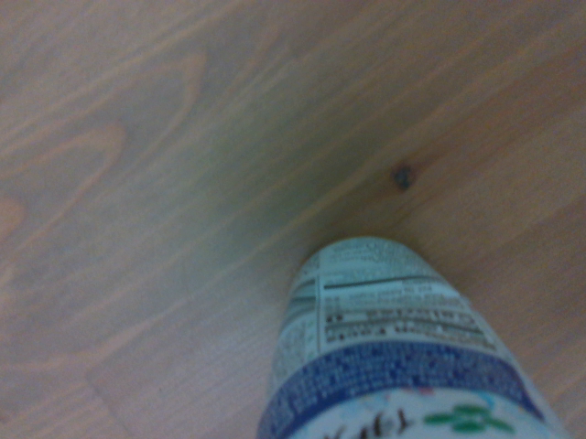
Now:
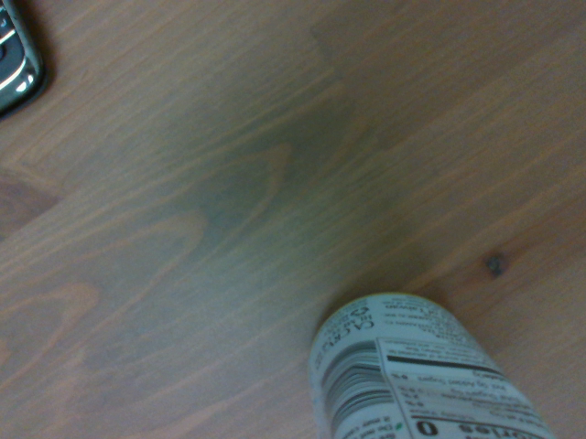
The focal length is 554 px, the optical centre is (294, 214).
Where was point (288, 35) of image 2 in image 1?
out of view
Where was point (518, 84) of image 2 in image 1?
out of view
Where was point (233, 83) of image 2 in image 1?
out of view
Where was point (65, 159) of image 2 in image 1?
out of view
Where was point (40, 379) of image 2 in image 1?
out of view
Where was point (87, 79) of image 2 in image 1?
out of view
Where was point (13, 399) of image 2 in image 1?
out of view
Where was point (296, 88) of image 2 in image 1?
out of view
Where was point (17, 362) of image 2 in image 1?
out of view
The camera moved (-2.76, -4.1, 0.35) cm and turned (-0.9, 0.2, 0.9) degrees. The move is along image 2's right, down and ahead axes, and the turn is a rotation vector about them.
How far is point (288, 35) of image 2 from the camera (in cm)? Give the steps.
Match in image 1: out of view, so can't triangulate
Estimated depth ≈ 19.3 cm
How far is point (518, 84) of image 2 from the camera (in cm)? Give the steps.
Match in image 1: out of view, so can't triangulate
Estimated depth ≈ 19.6 cm
